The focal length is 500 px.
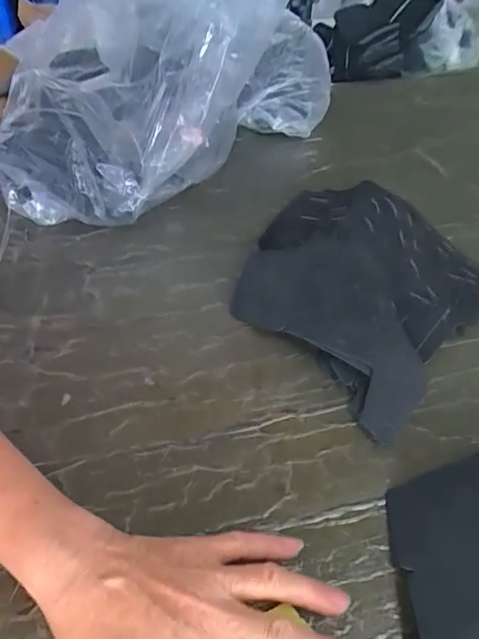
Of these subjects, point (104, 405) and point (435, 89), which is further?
point (435, 89)

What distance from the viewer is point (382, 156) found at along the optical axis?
2.156ft

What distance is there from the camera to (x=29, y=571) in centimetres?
24.5

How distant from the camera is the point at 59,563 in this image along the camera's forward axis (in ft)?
0.802

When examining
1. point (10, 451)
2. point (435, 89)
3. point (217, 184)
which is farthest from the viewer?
point (435, 89)

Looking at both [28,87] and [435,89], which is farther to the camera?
[435,89]

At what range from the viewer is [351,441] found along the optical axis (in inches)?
14.30

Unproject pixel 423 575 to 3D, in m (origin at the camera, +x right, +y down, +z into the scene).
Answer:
(0.107, 0.149, 0.285)

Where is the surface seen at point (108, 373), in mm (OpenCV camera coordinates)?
(-104, 43, 392)

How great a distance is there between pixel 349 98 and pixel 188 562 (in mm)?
684

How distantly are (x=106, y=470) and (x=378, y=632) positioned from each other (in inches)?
7.59

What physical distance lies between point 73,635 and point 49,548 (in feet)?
0.143

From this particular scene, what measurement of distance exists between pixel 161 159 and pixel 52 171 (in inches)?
4.48

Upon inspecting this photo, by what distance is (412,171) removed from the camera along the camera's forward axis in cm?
63.9

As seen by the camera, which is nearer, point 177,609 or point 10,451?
point 177,609

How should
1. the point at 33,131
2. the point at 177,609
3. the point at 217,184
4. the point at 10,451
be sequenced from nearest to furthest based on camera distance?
the point at 177,609
the point at 10,451
the point at 33,131
the point at 217,184

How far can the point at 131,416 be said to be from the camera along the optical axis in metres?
0.364

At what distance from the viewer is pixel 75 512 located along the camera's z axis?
267mm

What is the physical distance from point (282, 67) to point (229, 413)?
459mm

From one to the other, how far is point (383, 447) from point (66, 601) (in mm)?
233

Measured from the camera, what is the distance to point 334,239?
467 millimetres

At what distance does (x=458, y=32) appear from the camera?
897mm

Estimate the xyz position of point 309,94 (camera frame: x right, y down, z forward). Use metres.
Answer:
(0.085, -0.274, 0.654)
